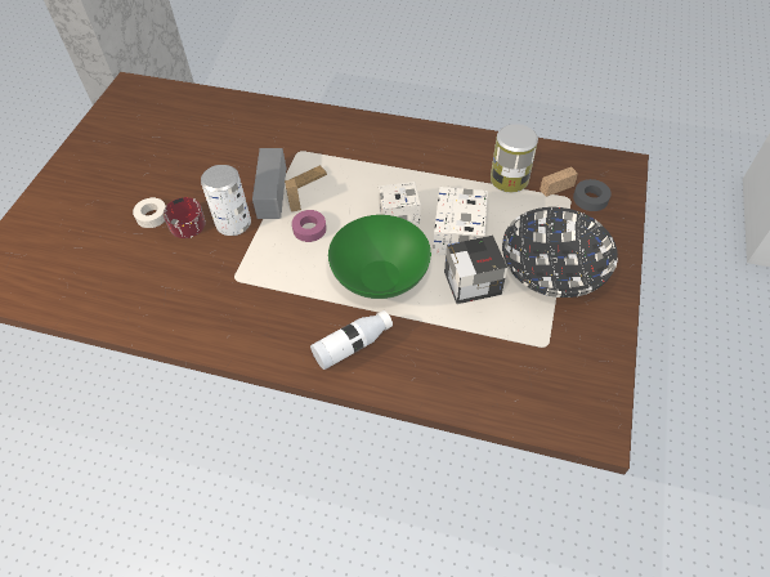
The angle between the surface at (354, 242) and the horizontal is 49 deg.
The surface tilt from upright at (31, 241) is 90 deg.
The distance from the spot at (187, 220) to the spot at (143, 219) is 7.9 cm.
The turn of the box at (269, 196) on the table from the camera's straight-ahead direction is 1 deg.
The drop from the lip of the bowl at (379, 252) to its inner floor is 6.3 cm.
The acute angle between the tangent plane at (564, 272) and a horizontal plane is 0 deg.
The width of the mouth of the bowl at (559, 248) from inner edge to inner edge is 18.1 cm.
